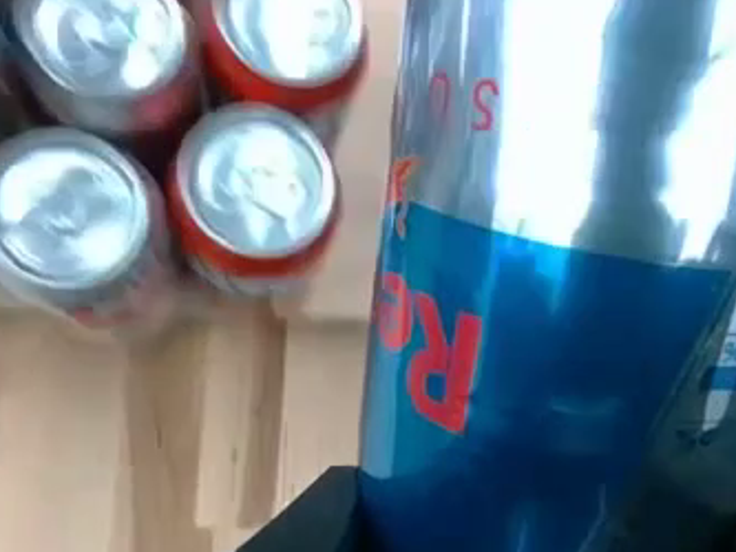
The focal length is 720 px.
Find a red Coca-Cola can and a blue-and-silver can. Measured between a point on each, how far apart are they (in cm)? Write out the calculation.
Red Coca-Cola can: at (284, 29), depth ≈ 26.4 cm
Blue-and-silver can: at (606, 107), depth ≈ 6.3 cm
Difference across the image ≈ 12.1 cm
Depth difference = 26.4 - 6.3 = 20.1 cm
Distance = √(difference across the image² + depth difference²) = √(12.1² + 20.1²) = 23.5 cm
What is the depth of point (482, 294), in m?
0.072
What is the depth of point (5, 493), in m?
0.378
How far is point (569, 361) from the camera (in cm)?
7.1
